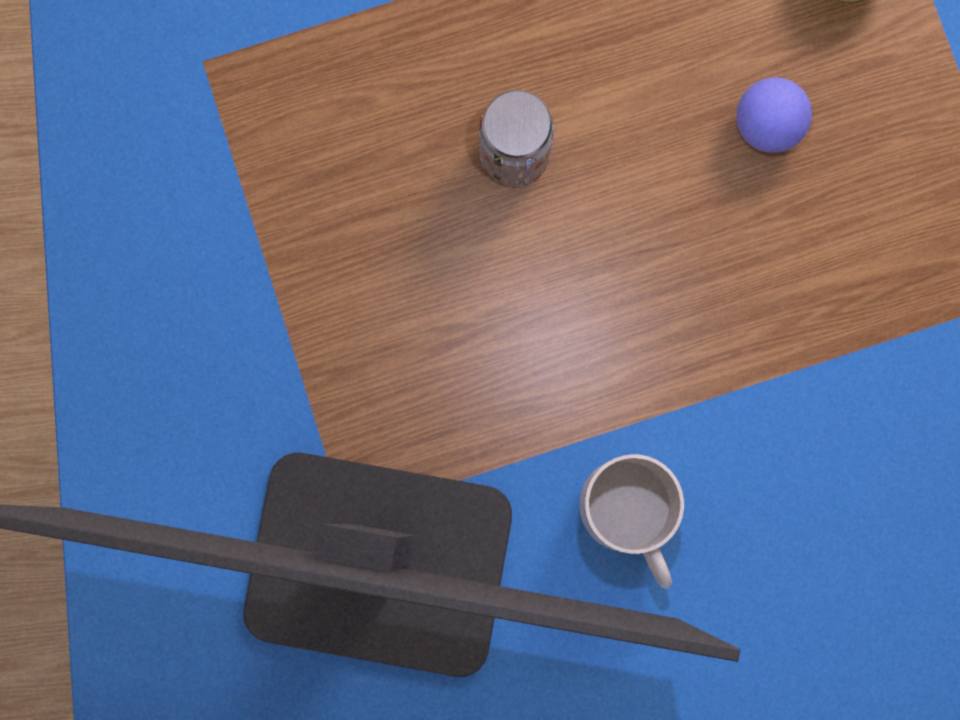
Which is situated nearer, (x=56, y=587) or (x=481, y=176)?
(x=481, y=176)

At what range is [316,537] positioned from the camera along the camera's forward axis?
1354mm

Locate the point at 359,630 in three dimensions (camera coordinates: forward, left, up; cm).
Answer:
(134.5, 10.6, -23.8)

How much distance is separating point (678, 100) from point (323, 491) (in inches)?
19.00

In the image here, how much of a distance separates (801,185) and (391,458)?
449 millimetres

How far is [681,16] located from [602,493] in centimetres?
44.7

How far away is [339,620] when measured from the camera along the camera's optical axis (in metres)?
1.346

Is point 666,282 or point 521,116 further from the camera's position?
point 666,282

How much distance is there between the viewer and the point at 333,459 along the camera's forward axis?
4.469ft

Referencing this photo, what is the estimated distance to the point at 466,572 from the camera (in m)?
1.350

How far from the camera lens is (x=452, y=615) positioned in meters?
1.346

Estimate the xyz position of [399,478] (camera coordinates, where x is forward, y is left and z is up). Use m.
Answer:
(1.359, 0.072, -0.106)

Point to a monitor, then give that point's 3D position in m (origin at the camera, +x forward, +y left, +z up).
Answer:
(365, 562), at (1.084, 0.081, -0.144)

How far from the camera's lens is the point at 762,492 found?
53.79 inches

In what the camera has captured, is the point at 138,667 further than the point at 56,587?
No

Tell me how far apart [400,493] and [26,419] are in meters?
0.898

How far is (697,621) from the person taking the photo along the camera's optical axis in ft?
4.443

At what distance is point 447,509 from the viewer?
1.356 m

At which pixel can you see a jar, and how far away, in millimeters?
(516, 138), 1293 millimeters
